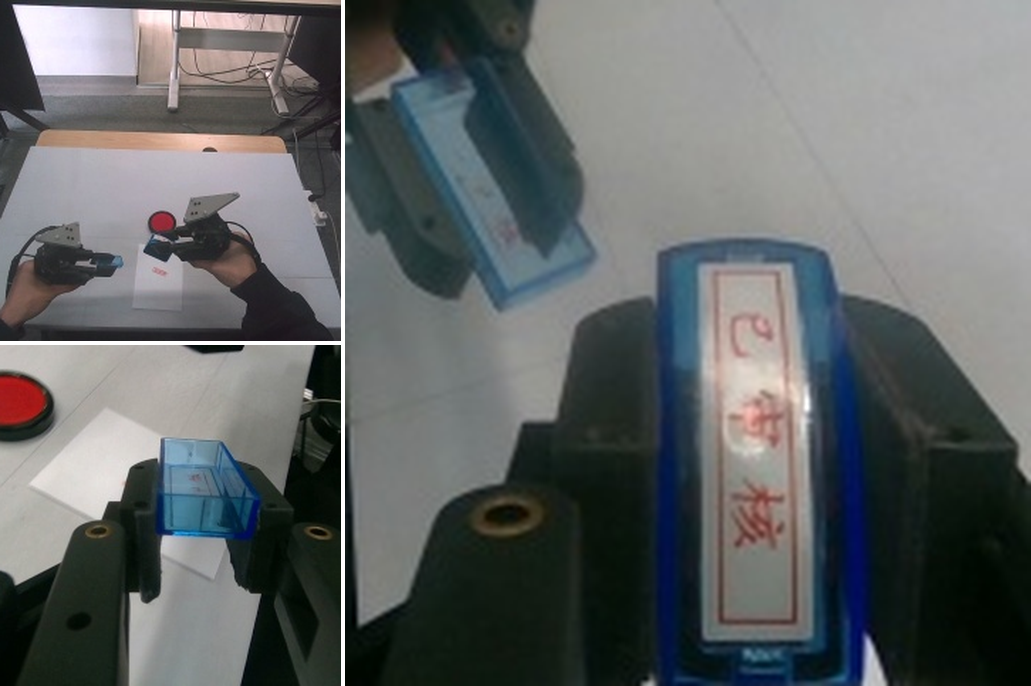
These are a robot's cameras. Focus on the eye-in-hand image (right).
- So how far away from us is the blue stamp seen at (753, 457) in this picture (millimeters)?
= 85
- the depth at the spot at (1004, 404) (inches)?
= 11.2
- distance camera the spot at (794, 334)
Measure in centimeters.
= 8.9
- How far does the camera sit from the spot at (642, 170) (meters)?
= 0.375
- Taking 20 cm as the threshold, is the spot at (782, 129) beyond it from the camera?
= yes
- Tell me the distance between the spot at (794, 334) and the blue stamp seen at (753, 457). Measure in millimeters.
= 13
